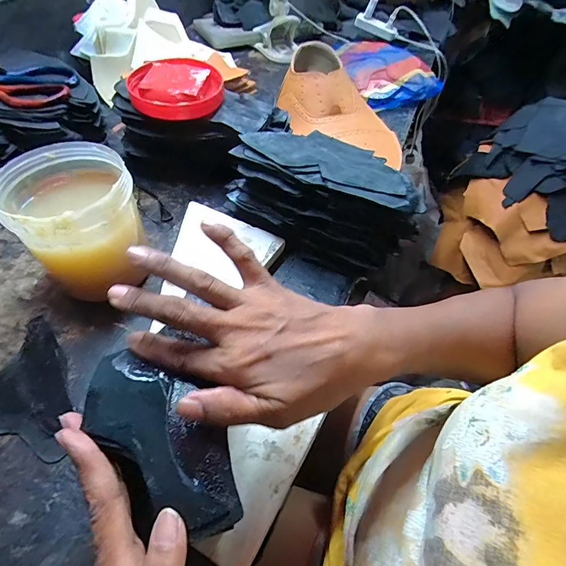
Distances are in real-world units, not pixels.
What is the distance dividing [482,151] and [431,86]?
12.44 inches

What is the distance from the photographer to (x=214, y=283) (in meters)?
0.231

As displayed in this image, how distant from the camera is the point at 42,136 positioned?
0.486m

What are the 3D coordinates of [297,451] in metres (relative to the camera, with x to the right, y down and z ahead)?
(0.012, 0.137, 0.301)

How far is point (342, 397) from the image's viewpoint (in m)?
0.232

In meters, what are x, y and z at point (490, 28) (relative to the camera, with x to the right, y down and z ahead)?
(0.618, -0.759, 1.106)

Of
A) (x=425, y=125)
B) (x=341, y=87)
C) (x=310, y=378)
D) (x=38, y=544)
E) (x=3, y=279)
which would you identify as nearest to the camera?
(x=310, y=378)

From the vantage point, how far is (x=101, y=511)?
191 mm

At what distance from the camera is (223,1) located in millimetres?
931

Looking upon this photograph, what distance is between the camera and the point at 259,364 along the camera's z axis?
216 millimetres

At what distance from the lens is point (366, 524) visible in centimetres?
29.0

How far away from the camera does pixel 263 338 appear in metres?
0.221

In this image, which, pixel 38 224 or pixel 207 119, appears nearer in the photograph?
pixel 38 224

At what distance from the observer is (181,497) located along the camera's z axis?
0.665 ft

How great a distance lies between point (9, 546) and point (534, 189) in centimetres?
104.1

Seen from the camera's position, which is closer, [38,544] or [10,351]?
[38,544]

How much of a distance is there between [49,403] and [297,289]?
0.899 feet

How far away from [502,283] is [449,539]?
858 mm

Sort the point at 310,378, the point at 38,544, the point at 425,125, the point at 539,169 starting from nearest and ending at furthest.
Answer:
the point at 310,378 → the point at 38,544 → the point at 539,169 → the point at 425,125

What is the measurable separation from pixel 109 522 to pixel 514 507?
0.654ft

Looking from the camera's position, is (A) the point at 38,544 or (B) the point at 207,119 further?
(B) the point at 207,119

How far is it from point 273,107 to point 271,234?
171 mm

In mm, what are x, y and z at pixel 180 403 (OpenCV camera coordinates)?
(-58, 68, 209)
